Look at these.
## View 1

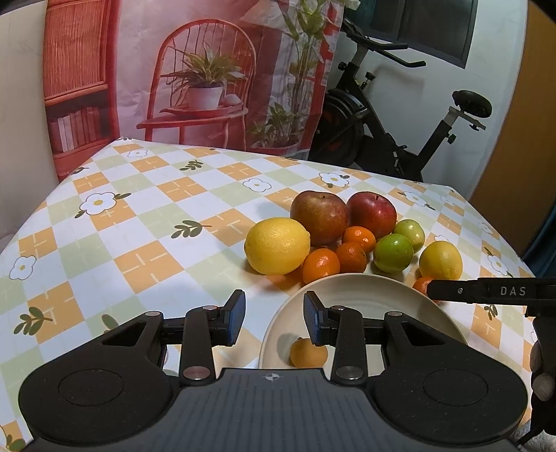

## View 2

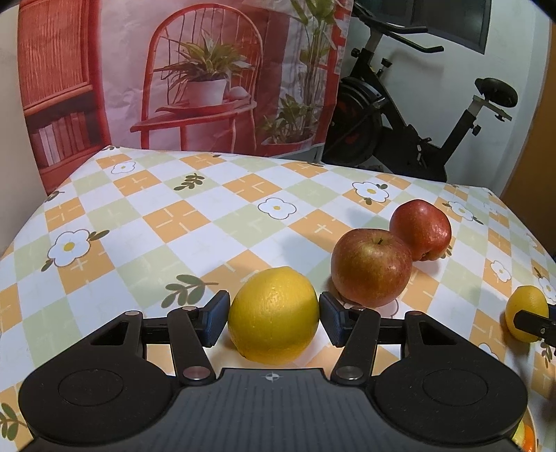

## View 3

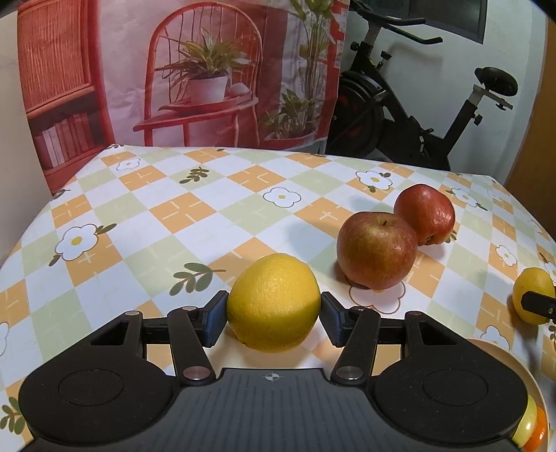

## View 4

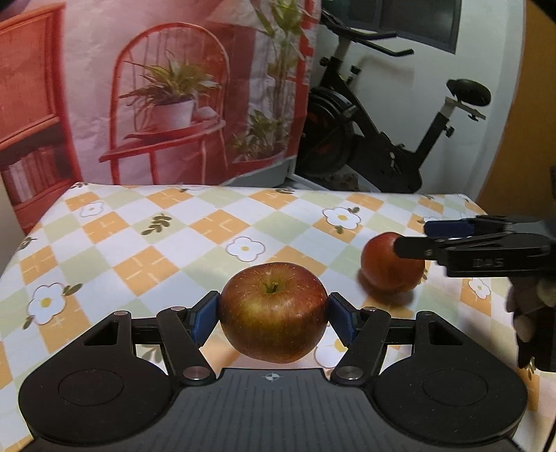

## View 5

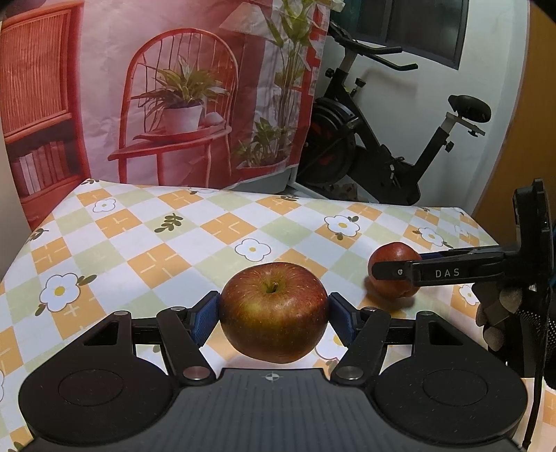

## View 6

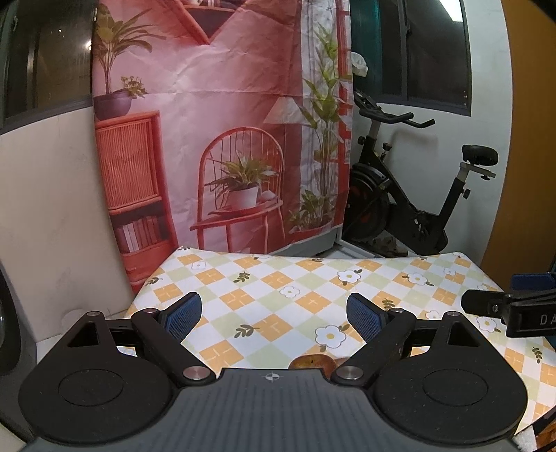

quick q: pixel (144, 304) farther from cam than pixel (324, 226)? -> no
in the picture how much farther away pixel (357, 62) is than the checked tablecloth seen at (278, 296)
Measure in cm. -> The camera's distance to pixel (357, 62) is greater than its distance to the checked tablecloth seen at (278, 296) by 96.6 cm.
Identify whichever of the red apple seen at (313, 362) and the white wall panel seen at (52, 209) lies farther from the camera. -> Checking the red apple seen at (313, 362) against the white wall panel seen at (52, 209), the farther from the camera turns out to be the white wall panel.
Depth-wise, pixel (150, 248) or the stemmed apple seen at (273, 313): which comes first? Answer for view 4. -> Between pixel (150, 248) and the stemmed apple seen at (273, 313), the lens is nearest to the stemmed apple seen at (273, 313).
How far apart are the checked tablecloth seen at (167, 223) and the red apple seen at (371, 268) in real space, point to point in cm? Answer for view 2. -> distance from the checked tablecloth seen at (167, 223) to the red apple seen at (371, 268) is roughly 20.3 cm
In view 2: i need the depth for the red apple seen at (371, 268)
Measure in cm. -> The range from the camera to the red apple seen at (371, 268) is 17.3 cm.
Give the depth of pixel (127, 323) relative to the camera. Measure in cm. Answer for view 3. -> From the lens, pixel (127, 323) is about 8.3 cm away.
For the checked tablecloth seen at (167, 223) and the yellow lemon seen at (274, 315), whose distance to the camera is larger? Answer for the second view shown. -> Of the checked tablecloth seen at (167, 223) and the yellow lemon seen at (274, 315), the one sitting further away is the checked tablecloth.
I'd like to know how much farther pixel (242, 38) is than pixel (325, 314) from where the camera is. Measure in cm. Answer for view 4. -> Pixel (242, 38) sits deeper in the scene than pixel (325, 314), by 55.9 cm.
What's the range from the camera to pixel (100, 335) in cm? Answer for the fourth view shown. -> Pixel (100, 335) lies at roughly 7.3 cm from the camera.
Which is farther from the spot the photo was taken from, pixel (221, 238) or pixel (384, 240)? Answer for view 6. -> Checking pixel (221, 238) against pixel (384, 240), the farther from the camera turns out to be pixel (384, 240).
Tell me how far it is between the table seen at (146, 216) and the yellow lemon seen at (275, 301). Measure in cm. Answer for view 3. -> The table seen at (146, 216) and the yellow lemon seen at (275, 301) are 19.9 cm apart.
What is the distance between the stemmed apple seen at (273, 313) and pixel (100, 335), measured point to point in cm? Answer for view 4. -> In the real scene, the stemmed apple seen at (273, 313) and pixel (100, 335) are separated by 8.0 cm, point to point.
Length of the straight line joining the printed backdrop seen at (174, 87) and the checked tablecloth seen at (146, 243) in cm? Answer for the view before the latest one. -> The distance separating the printed backdrop seen at (174, 87) and the checked tablecloth seen at (146, 243) is roughly 55.8 cm.
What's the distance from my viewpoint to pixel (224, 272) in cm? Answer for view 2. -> Along the camera's viewing axis, pixel (224, 272) is 21.9 cm out.
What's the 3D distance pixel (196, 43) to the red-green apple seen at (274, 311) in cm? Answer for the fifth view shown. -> The segment joining pixel (196, 43) and the red-green apple seen at (274, 311) has a length of 78.6 cm.
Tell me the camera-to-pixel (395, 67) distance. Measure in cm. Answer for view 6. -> The depth of pixel (395, 67) is 143.8 cm.
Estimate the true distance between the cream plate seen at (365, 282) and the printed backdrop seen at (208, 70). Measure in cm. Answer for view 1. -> The distance of the cream plate seen at (365, 282) from the printed backdrop seen at (208, 70) is about 83.4 cm.
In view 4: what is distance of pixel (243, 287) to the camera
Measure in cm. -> Pixel (243, 287) is at a depth of 13.8 cm.
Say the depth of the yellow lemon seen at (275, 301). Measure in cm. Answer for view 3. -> The yellow lemon seen at (275, 301) lies at roughly 12.6 cm from the camera.
